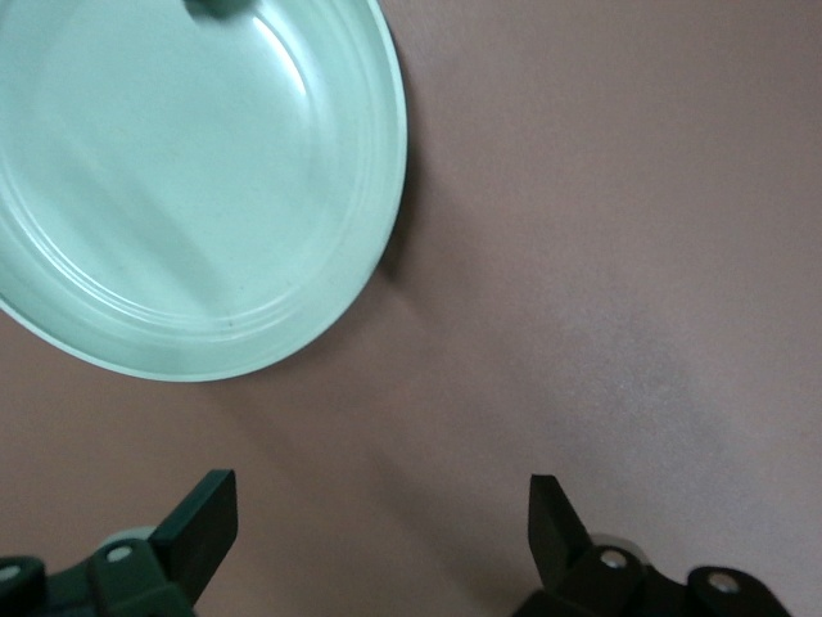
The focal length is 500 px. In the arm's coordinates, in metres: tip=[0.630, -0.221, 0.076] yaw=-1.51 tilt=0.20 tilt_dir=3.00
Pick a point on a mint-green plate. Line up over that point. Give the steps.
Mint-green plate: at (203, 163)
Where the gripper would land: (399, 397)
Gap right in the picture ≈ -0.077 m
Gap up in the picture ≈ 0.110 m
Picture right, in the arm's axes = (cos(yaw), sin(yaw)) = (cos(-1.51), sin(-1.51)) = (0.061, -0.998)
Picture up, in the arm's axes = (-sin(yaw), cos(yaw)) = (0.998, 0.061)
Move = gap right · picture right + gap up · picture up = -0.077 · (0.061, -0.998) + 0.110 · (0.998, 0.061) = (0.105, 0.084) m
Target = tip + move = (0.630, -0.221) + (0.105, 0.084) = (0.735, -0.137) m
Distance to move = √(0.105² + 0.084²) = 0.134 m
Lined up already (within 0.02 m)? 0.134 ≥ 0.02, so no
